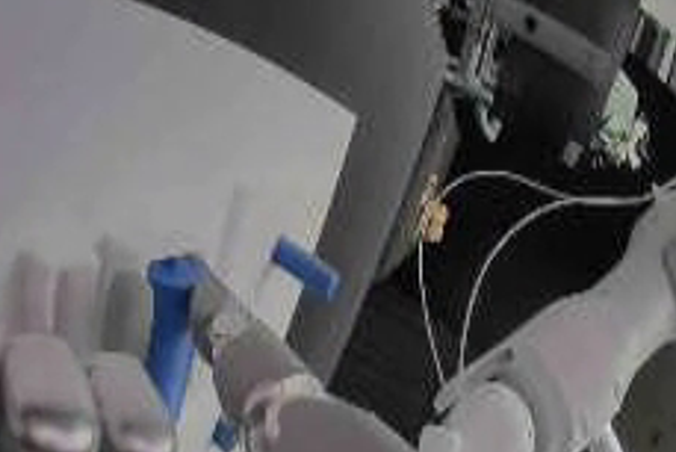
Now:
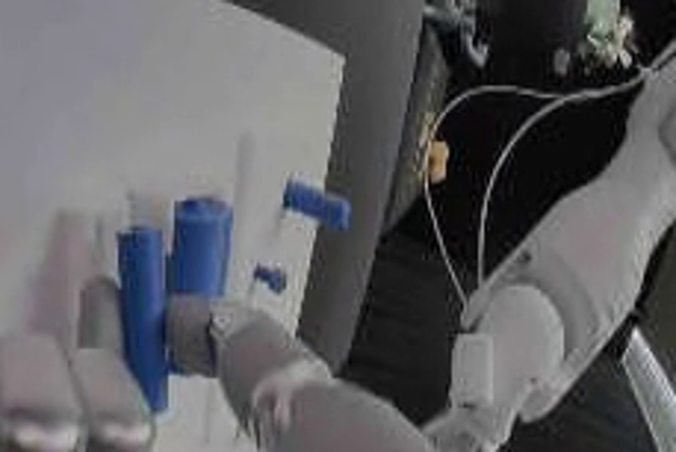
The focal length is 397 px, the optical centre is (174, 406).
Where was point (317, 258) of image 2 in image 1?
[296, 319]
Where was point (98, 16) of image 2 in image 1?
[88, 44]
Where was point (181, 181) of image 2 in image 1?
[160, 235]
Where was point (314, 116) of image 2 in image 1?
[315, 174]
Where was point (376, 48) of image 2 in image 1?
[390, 109]
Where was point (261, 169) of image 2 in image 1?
[250, 225]
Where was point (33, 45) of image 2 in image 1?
[7, 71]
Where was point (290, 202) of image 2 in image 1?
[278, 260]
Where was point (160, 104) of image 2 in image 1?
[148, 148]
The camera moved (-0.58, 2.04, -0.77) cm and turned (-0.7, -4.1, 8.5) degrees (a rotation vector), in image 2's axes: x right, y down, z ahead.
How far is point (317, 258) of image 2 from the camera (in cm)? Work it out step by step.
In image 1: (296, 319)
Lens distortion: too large to triangulate
Depth ≈ 37.6 cm
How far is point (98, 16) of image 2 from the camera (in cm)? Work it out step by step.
In image 1: (88, 44)
Lens distortion: too large to triangulate
Depth ≈ 10.3 cm
